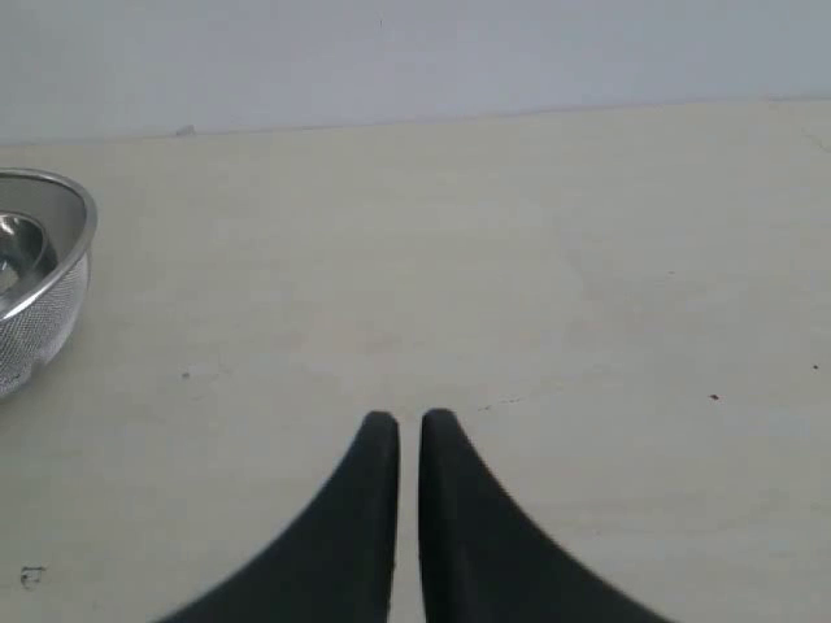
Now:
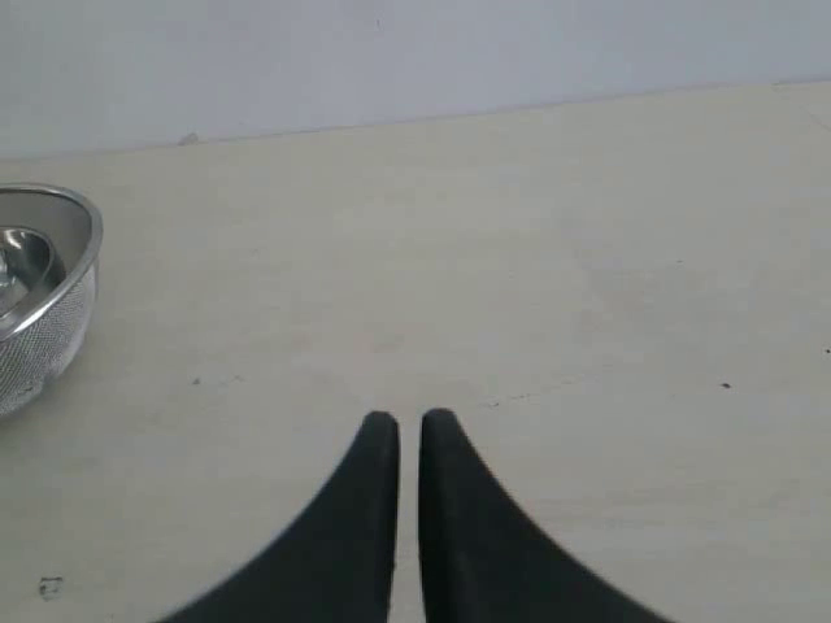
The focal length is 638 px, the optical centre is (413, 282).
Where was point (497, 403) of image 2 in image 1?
[489, 406]
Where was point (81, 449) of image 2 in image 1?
[67, 439]
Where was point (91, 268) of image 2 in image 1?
[84, 255]
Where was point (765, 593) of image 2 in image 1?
[751, 604]
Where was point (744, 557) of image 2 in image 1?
[731, 568]
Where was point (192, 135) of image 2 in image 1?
[189, 128]
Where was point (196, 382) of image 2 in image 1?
[187, 375]
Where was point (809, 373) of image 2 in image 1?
[799, 387]
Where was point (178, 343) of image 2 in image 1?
[169, 335]
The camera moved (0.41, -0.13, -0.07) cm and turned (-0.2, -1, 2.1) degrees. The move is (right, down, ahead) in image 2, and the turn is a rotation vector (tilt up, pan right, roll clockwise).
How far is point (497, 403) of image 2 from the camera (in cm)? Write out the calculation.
In image 1: (489, 406)
Lens distortion: small
With the camera's turn undone = (489, 406) rotated by (0.2, 1, -2.1) degrees = (505, 401)
Parallax in x = 505 - 497 = 8 px, too small to triangulate
Estimated depth: about 35.6 cm
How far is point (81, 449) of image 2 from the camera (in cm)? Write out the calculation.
In image 1: (67, 439)
Lens distortion: small
With the camera's turn undone = (67, 439) rotated by (0.2, 1, -2.1) degrees = (87, 447)
Parallax in x = 87 - 81 = 6 px, too small to triangulate
Estimated depth: about 35.6 cm
